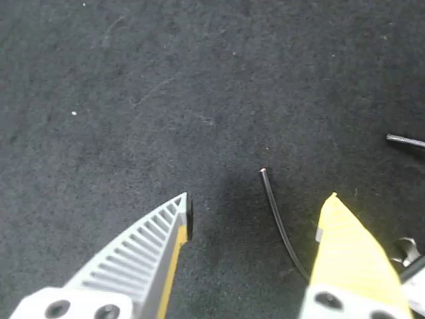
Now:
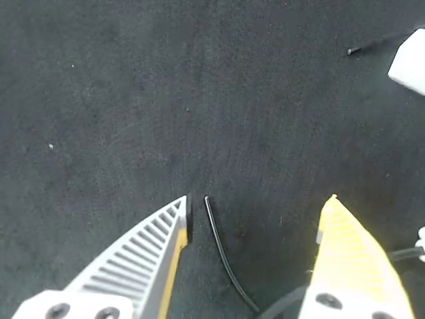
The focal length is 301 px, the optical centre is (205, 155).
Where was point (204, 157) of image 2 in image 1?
[258, 117]
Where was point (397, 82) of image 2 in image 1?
out of view
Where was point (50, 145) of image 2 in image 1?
[73, 113]
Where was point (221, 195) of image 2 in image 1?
[280, 165]
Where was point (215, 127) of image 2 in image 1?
[271, 78]
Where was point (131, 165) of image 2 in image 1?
[169, 133]
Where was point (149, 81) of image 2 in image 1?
[183, 20]
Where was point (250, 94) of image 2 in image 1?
[317, 28]
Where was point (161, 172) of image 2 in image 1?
[205, 139]
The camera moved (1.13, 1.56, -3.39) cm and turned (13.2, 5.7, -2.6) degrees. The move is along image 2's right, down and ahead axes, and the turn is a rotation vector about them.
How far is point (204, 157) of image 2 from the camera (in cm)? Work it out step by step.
In image 1: (258, 117)
Lens distortion: small
Without the rotation = (258, 117) rotated by (-13.2, -5.7, 2.6) degrees = (227, 188)
Disparity in y = 188 − 157 = 31 px
Pixels from centre = 188 − 155 = 33 px
Depth = (focal length × move down − pixels from centre × move ahead) / disparity = (301 × 1.56 − 33 × (-3.39)) / 31 = (469.56 − (-111.87)) / 31 = 581.43 / 31 = 18.8 cm
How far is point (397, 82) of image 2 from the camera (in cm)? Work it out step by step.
In image 1: out of view, so can't triangulate
Depth ≈ 20.4 cm
